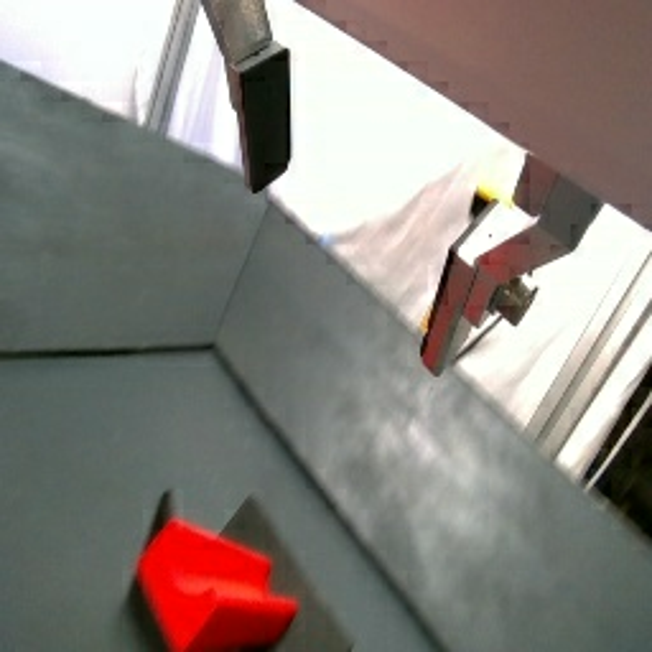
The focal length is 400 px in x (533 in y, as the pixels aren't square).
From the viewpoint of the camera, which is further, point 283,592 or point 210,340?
point 210,340

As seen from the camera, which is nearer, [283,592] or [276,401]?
[283,592]

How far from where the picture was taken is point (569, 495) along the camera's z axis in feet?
1.399

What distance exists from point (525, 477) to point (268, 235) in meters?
0.427

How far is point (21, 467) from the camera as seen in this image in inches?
11.54

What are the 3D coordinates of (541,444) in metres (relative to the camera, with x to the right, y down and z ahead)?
(0.279, 0.108, 0.495)

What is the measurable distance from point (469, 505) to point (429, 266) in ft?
0.953

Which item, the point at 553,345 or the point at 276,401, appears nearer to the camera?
the point at 276,401

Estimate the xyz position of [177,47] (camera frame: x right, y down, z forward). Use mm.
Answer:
(-322, -482, 902)

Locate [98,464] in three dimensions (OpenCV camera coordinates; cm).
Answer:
(-18.3, 8.5, 32.9)

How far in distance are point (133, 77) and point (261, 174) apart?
946mm

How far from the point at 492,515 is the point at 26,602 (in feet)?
1.337

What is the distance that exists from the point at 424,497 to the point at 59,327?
39.7cm

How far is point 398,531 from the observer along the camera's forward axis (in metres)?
0.422

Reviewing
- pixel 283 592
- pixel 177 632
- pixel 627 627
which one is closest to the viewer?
pixel 177 632

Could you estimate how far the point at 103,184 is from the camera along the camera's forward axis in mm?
434

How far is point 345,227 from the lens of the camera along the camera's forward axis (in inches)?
26.13

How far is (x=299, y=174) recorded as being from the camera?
719 mm

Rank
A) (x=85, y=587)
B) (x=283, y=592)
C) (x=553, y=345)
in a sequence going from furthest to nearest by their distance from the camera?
1. (x=553, y=345)
2. (x=283, y=592)
3. (x=85, y=587)

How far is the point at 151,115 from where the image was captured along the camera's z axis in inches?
37.00

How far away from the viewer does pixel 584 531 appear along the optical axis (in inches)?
16.16

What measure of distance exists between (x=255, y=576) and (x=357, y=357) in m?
0.273

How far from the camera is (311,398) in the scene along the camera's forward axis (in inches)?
19.57
